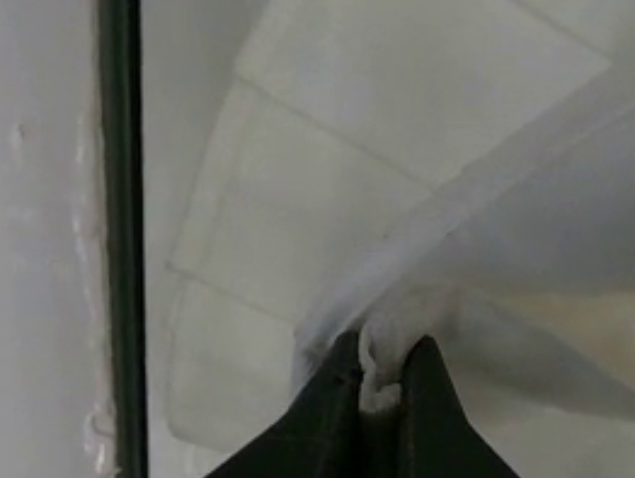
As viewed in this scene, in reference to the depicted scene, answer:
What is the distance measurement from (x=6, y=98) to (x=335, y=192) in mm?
96

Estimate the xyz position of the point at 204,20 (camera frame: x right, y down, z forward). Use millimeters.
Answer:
(-29, -58, 255)

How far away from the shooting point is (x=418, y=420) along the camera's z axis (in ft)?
0.344

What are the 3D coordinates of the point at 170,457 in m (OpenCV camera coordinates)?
(-0.046, 0.070, 0.311)

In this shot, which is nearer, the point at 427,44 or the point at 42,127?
the point at 427,44

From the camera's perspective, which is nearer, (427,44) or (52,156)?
(427,44)

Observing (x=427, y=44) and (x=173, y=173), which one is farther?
(x=173, y=173)

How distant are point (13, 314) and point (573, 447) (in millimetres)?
172

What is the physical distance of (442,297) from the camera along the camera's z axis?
0.480 ft

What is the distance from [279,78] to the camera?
25.5cm

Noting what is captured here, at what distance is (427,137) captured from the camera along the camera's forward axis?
0.813ft

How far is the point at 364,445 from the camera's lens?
10.5 cm

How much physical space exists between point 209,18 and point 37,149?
2.54 inches

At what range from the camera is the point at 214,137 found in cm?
26.7

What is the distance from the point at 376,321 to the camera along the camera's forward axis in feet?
0.460

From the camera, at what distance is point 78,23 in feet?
0.856

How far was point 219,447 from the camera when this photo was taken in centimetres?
30.4

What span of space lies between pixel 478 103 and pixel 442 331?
0.351 ft

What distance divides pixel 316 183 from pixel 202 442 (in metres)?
0.097

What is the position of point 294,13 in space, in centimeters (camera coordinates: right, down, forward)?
(-0.5, -5.8, 24.7)

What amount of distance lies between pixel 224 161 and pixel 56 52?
0.174 feet
